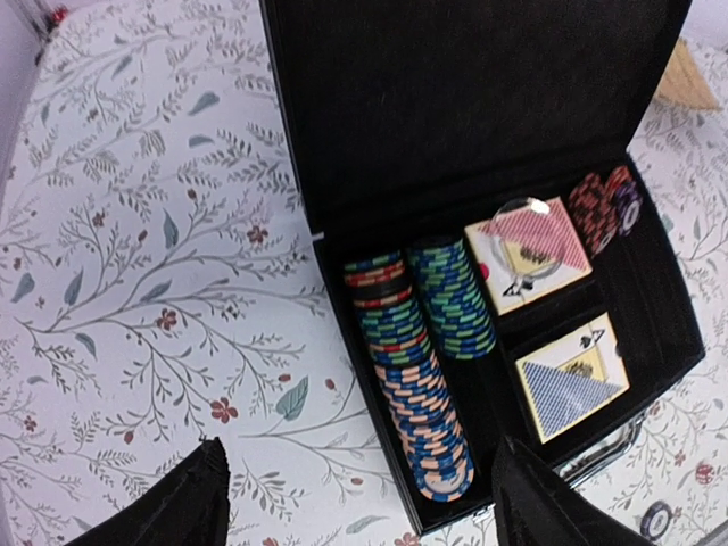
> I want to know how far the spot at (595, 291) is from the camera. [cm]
26.4 cm
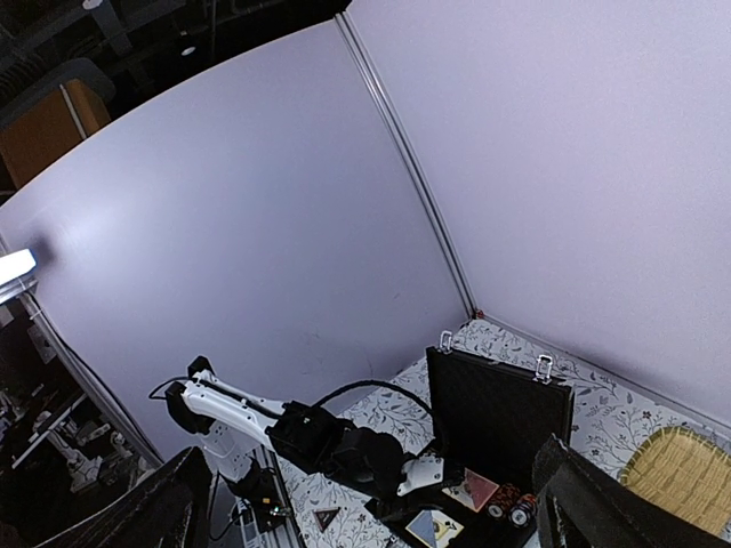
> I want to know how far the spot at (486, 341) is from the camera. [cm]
101.0 cm
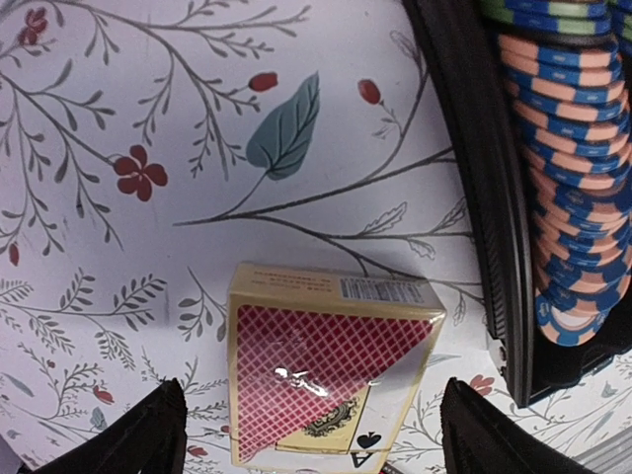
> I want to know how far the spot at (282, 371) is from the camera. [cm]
9.9 cm
